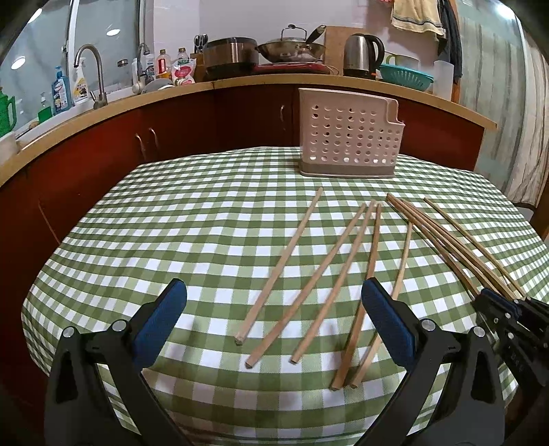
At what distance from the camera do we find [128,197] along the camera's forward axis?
32.2 centimetres

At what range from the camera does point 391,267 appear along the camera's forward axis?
18.8 cm

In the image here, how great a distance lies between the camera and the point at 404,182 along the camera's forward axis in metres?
0.34

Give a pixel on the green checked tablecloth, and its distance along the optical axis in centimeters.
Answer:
(192, 220), 26.3 centimeters

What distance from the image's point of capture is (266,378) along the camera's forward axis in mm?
116

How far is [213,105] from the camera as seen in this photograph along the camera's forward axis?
0.80 m

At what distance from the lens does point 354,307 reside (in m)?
0.16

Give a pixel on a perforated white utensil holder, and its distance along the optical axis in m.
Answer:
(347, 136), 0.304 m

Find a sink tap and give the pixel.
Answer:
[102, 78]

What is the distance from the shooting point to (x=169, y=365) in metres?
0.12

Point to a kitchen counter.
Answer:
(240, 81)

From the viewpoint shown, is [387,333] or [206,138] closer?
[387,333]

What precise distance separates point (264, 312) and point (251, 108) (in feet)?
2.63

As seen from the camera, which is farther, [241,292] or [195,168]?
[195,168]

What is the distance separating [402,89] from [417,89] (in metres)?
0.36

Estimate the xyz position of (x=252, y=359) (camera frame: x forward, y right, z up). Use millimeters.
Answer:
(127, -16, -98)

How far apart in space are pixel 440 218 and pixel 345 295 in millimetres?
219

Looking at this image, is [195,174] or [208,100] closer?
[195,174]

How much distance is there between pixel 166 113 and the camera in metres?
0.60

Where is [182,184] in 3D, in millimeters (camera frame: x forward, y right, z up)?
(345, -164, 65)

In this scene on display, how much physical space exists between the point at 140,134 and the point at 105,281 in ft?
1.77
